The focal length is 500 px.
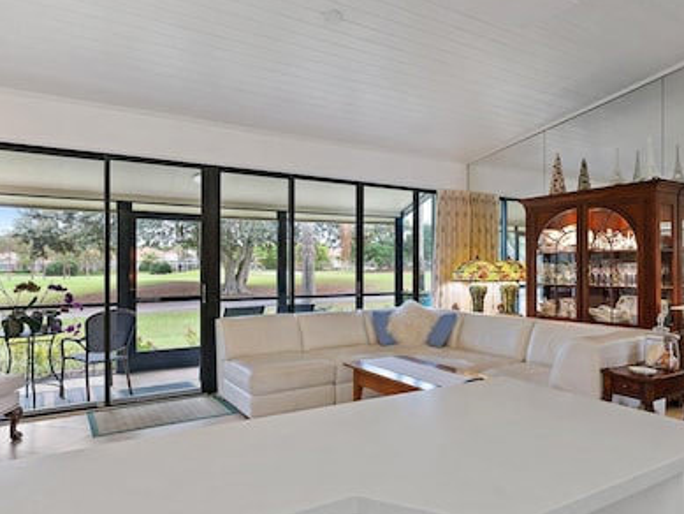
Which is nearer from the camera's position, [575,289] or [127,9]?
[127,9]

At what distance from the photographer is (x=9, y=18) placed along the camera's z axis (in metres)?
3.17

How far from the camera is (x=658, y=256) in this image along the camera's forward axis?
4364 millimetres

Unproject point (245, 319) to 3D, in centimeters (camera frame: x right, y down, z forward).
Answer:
(-90, 59, 457)

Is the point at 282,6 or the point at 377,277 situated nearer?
the point at 282,6

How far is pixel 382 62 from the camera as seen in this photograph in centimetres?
408

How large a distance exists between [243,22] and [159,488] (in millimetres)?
3297

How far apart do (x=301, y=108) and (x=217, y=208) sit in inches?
49.4

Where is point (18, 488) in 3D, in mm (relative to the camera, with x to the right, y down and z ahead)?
(-544, 389, 797)

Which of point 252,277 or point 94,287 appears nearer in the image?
point 94,287

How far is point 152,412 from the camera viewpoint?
13.6ft

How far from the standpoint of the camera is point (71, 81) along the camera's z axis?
392 cm

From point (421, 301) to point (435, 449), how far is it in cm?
540

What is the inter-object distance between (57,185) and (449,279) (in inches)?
172

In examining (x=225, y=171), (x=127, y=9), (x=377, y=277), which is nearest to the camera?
(x=127, y=9)

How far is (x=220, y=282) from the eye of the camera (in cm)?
501

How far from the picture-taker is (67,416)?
4043 mm

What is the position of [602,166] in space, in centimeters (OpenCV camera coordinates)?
(268, -92, 534)

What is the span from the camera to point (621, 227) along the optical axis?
4695 mm

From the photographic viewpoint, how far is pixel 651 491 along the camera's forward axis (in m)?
1.05

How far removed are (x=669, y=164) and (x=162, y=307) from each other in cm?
502

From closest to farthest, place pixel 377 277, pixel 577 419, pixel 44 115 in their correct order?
1. pixel 577 419
2. pixel 44 115
3. pixel 377 277

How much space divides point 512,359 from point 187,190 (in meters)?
3.50
